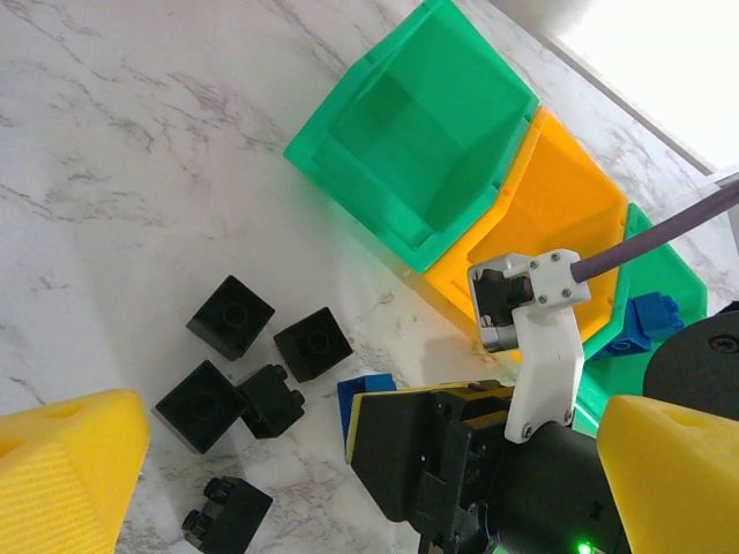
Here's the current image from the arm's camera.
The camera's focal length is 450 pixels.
How far in front of the tool tip does the blue lego at (658, 312) sit along the gripper's axis, ignoring sideways offset, in inches? No need to be exact. Use a full sentence. Depth-wise, along the approach, the blue lego at (658, 312) lies in front of the fingers by 9 inches.
sideways offset the blue lego at (658, 312) vs gripper
[inches] No need to be exact. Use a full sentence. The lateral offset of the blue lego at (658, 312) from the gripper fingertips is 9 inches to the right.
How far is the green bin at (413, 139) in front of your fingers, counting only the direction they point, in inches? No need to be exact. Use a full sentence. Counting only the direction the gripper points, the green bin at (413, 139) is ahead of the jaw tips by 13 inches.
Relative to the gripper, how far over to the left or right is the yellow-orange plastic bin at (558, 202), in inches? No need to be exact. Use a full sentence. The left/right displacement of the yellow-orange plastic bin at (558, 202) relative to the tool tip is 7 inches to the right.
What forward distance along the gripper's axis separates the fingertips from the yellow-orange plastic bin at (558, 202), in inches? No need to be exact. Use a full sentence. Looking down the gripper's axis, the fingertips are behind the yellow-orange plastic bin at (558, 202) by 13 inches.
Must the end effector translate rightward to align with the green bin at (413, 139)? yes
